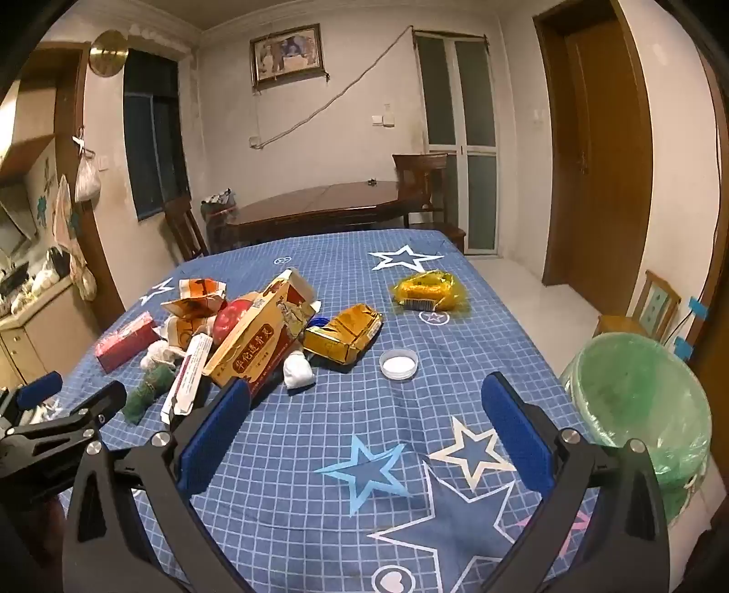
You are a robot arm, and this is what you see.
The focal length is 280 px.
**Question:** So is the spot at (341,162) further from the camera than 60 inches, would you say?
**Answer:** yes

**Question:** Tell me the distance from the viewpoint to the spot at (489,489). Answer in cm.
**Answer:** 16.6 centimeters

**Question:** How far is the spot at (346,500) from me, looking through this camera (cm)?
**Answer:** 17.8 centimeters

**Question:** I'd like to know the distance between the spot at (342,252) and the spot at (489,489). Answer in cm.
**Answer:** 55.2 centimeters

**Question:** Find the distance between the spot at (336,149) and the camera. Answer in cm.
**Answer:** 200.6 centimeters

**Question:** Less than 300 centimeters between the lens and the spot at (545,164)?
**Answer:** yes

